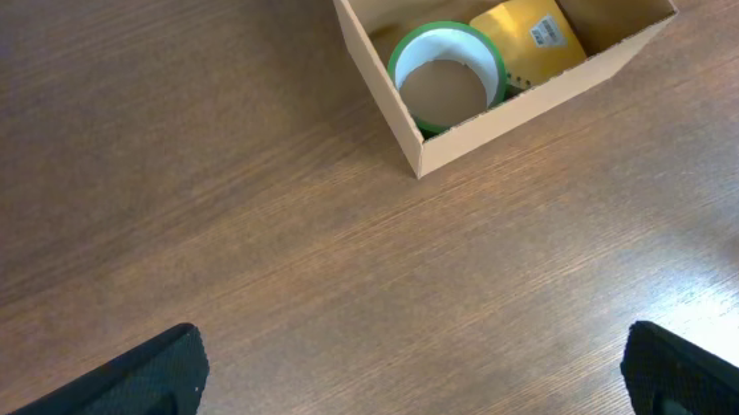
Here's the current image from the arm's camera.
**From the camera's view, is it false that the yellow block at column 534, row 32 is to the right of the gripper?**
no

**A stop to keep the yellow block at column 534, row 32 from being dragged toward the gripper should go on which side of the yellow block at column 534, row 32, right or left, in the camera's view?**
left

